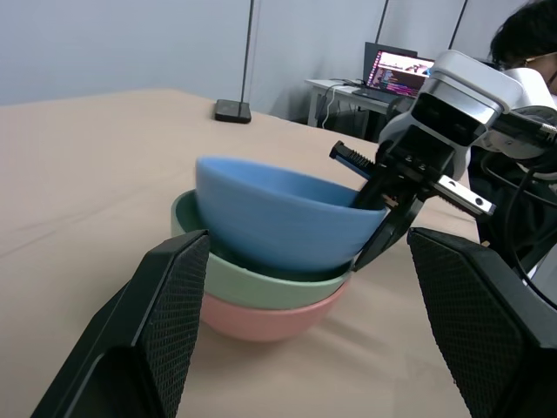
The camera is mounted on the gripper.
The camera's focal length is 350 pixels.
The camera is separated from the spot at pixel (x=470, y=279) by 71 mm.
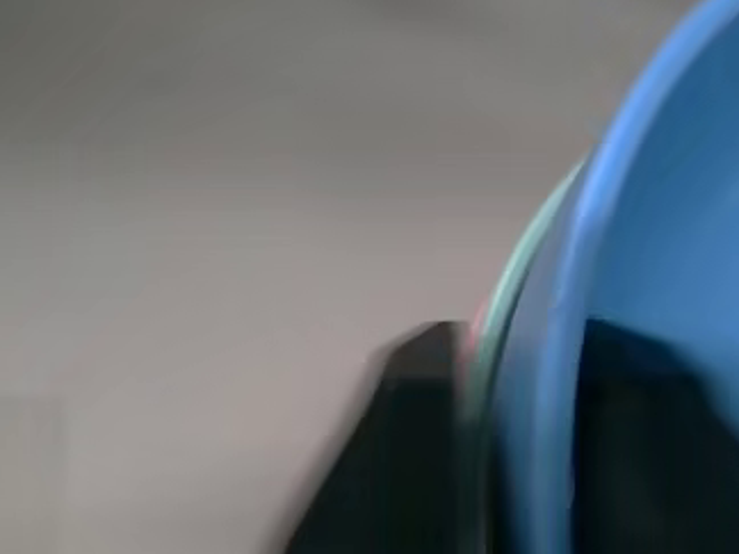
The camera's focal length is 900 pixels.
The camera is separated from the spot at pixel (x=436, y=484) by 66 mm.
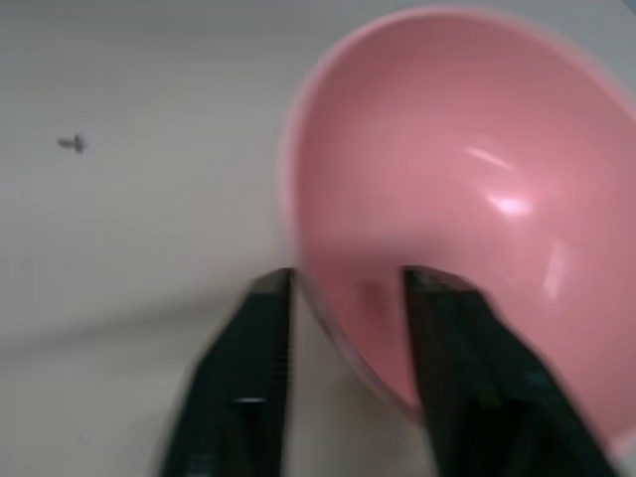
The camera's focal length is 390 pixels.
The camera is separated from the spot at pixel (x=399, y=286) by 112 mm.
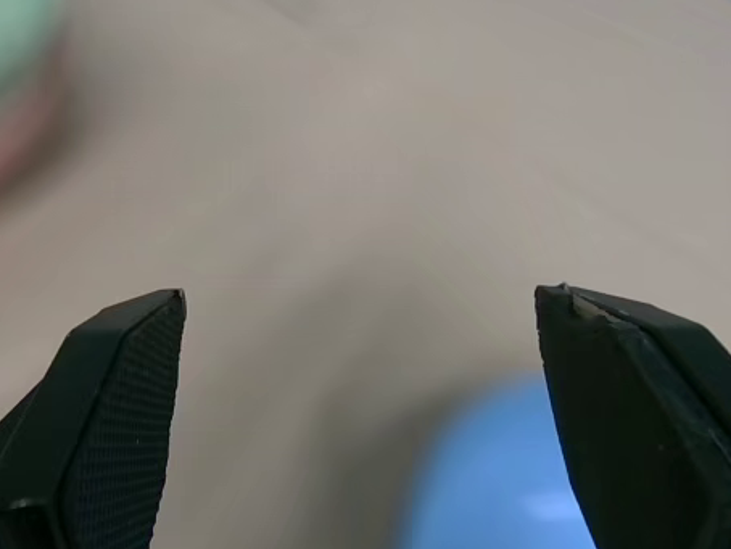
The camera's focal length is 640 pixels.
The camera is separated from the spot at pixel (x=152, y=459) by 79 mm.
